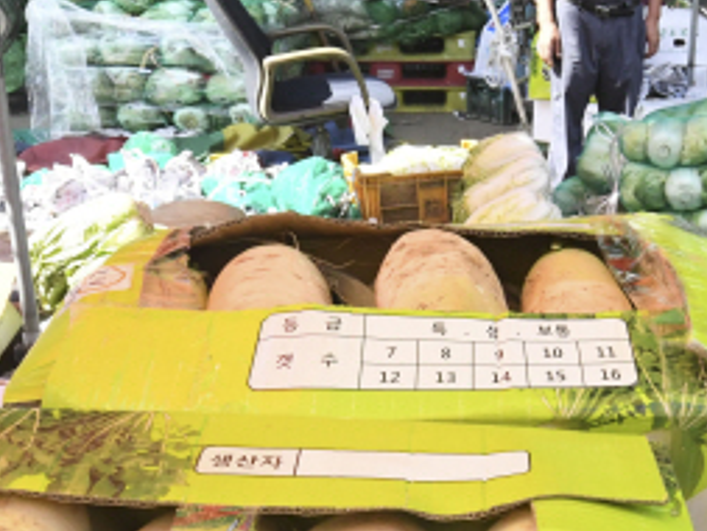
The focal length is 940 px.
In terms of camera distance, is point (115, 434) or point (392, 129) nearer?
point (115, 434)

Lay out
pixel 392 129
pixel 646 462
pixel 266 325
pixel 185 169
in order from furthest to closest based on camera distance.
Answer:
pixel 392 129 → pixel 185 169 → pixel 266 325 → pixel 646 462

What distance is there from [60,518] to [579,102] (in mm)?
3927

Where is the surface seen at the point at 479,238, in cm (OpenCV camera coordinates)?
(24, -5, 177)

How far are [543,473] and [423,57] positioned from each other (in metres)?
6.68

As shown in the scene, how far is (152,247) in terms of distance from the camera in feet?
5.60

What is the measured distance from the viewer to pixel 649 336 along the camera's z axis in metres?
1.30

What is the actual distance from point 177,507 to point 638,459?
56cm

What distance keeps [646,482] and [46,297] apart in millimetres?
2985

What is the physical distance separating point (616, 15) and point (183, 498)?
155 inches

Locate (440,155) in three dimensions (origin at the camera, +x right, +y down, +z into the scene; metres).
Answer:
(0.38, -0.47, 4.03)

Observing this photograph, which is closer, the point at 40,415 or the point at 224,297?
the point at 40,415

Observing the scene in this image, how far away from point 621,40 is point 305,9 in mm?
3060

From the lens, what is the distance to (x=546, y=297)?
156cm

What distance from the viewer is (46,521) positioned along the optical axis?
117 centimetres

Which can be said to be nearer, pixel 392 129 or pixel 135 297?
pixel 135 297

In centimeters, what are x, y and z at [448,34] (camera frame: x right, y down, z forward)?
(76, -179, 738)

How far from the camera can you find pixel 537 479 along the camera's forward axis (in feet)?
3.47

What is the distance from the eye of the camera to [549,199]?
342 cm

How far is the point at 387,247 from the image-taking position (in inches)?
72.9

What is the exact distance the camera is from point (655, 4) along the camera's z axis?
15.4 ft

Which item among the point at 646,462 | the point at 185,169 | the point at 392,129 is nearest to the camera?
the point at 646,462

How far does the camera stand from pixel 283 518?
120cm
